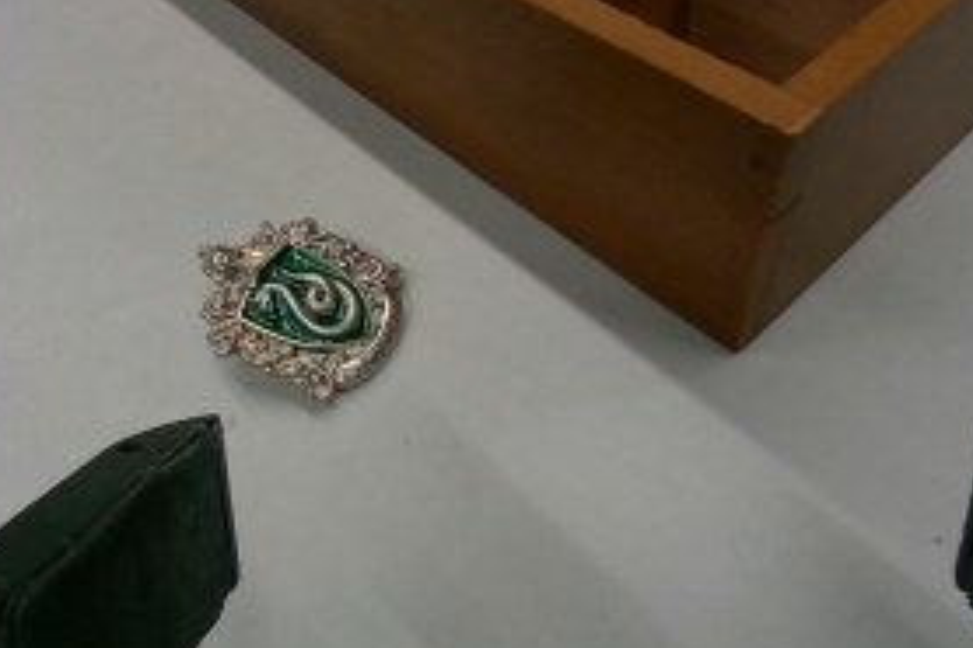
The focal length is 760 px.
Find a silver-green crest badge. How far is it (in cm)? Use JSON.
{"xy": [299, 309], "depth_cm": 14.0}
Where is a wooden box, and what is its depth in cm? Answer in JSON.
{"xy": [708, 110], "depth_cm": 10.0}
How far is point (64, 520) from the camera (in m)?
0.066
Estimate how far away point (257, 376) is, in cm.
14.5
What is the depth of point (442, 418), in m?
0.136
